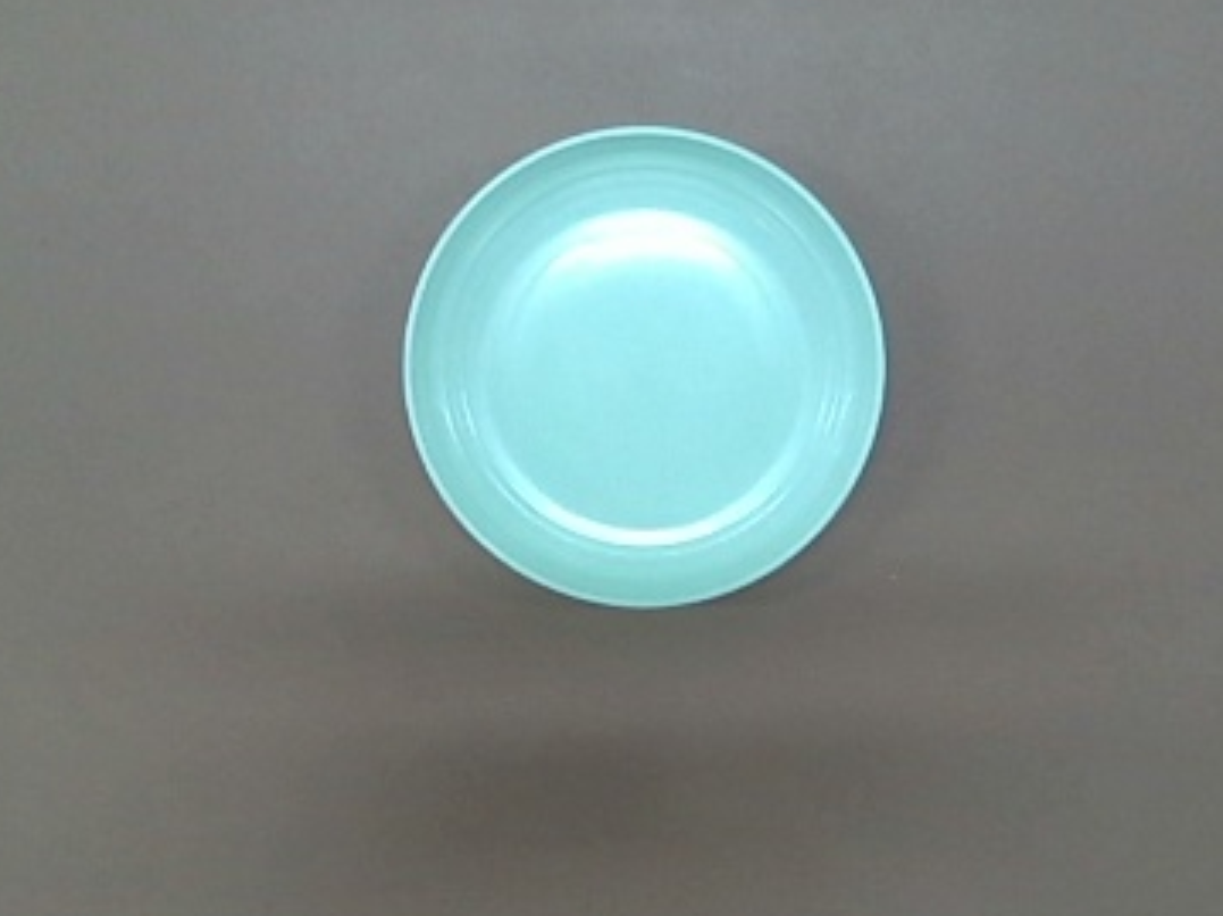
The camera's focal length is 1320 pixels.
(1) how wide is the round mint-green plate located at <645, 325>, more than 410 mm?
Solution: No.
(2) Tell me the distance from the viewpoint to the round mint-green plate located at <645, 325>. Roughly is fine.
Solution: Around 560 mm.
